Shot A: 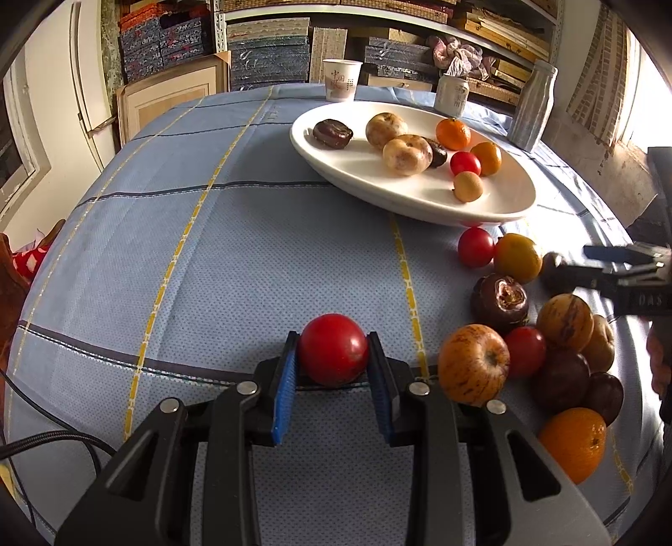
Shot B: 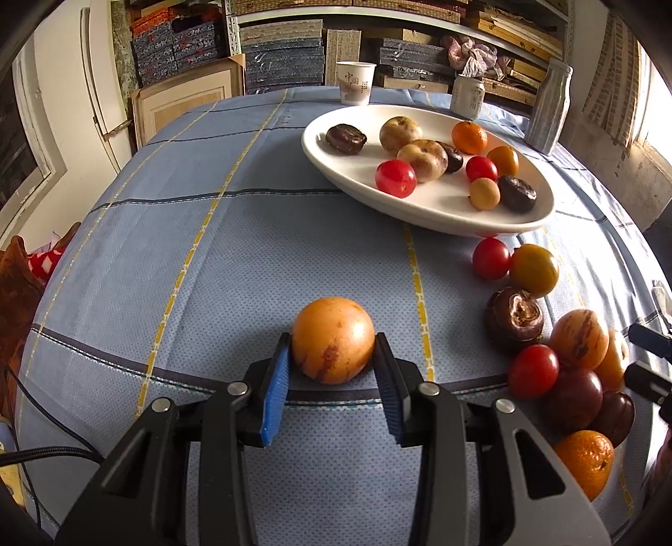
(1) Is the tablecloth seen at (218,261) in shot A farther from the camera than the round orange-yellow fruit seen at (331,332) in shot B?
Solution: yes
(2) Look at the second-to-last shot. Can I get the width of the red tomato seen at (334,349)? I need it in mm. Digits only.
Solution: 29
